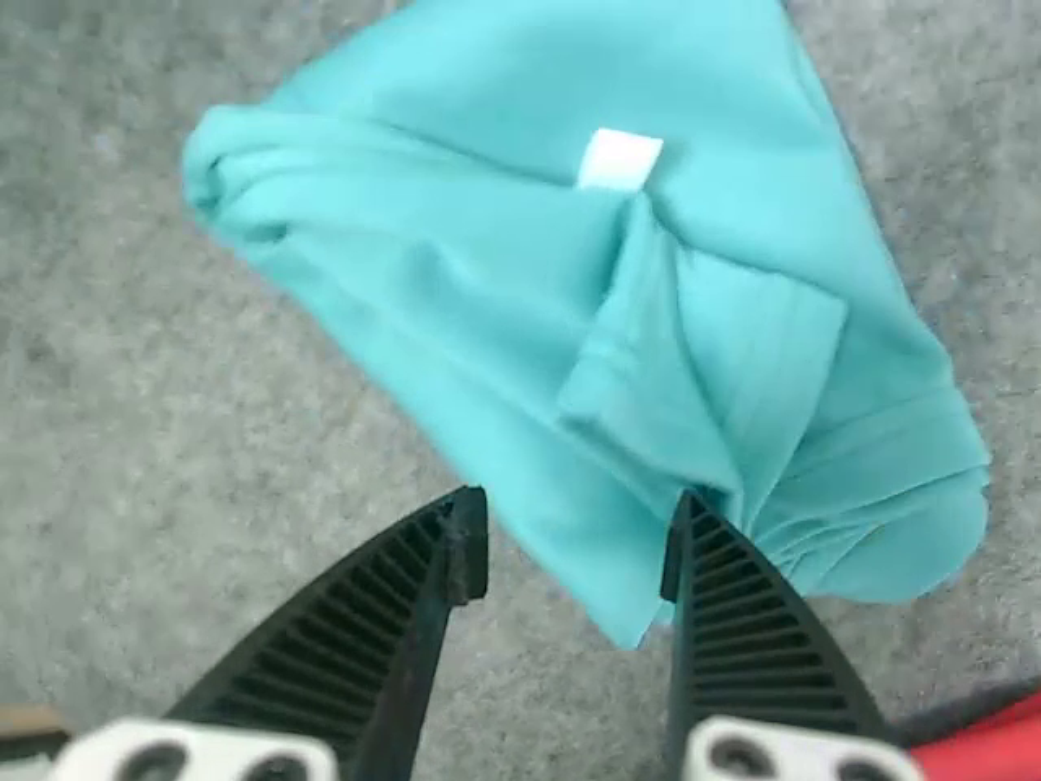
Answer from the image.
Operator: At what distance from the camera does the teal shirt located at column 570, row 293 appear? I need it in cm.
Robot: 14.9 cm.
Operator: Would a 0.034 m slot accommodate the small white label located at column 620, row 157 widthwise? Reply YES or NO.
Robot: YES
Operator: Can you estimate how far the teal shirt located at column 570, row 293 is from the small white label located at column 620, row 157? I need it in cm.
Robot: I get 3.7 cm.
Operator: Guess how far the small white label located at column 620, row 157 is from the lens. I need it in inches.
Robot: 6.4 in.
